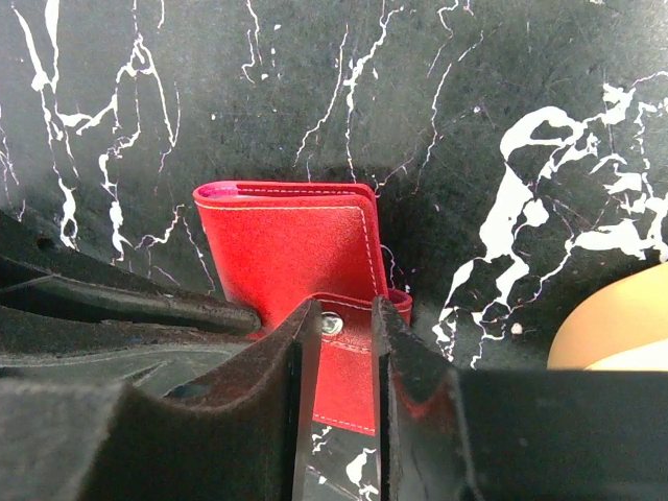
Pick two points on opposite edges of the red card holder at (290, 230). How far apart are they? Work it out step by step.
Actual size: about 10.9 cm
Edge pixels: (278, 183), (367, 433)
Size in pixels = sqrt((367 - 278)^2 + (433 - 183)^2) = 265 px
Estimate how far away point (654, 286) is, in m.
0.114
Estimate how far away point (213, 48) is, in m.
0.158
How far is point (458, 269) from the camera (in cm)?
15.7
